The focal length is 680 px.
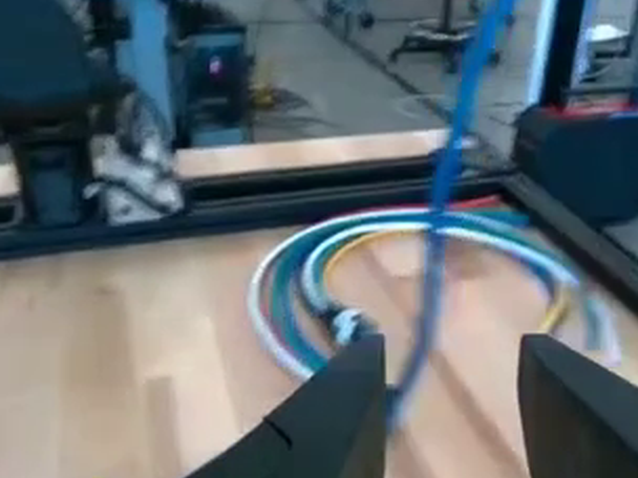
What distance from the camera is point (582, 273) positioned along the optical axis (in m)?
0.477

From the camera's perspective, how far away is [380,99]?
10.739 ft

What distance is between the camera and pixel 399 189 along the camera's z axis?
0.572m

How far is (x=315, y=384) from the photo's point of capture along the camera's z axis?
0.083 metres

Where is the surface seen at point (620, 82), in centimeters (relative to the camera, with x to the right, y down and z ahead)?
(147.7, -76.7, 316.9)

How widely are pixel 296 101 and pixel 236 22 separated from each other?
81.9 cm

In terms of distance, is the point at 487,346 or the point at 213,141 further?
the point at 213,141

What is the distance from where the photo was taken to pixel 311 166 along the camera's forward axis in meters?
0.618

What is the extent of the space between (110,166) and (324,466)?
1.662 ft

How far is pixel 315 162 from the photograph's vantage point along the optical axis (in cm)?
66.1

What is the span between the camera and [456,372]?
392mm

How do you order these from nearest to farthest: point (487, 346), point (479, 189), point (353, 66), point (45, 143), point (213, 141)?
point (487, 346)
point (45, 143)
point (479, 189)
point (213, 141)
point (353, 66)

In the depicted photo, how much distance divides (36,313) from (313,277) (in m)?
0.178

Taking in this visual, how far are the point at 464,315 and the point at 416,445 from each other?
123mm

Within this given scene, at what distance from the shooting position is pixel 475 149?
643 millimetres

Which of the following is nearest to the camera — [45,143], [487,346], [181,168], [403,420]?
[403,420]

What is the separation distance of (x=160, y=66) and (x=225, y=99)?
46.1cm

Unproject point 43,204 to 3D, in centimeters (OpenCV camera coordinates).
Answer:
(-19.9, -2.5, 51.8)

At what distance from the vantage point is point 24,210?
526 mm

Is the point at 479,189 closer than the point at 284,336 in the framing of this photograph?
No

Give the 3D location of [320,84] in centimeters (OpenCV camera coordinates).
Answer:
(1.8, -78.2, 346.6)

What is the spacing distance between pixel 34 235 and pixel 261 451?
489 mm

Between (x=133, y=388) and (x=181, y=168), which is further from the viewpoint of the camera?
(x=181, y=168)
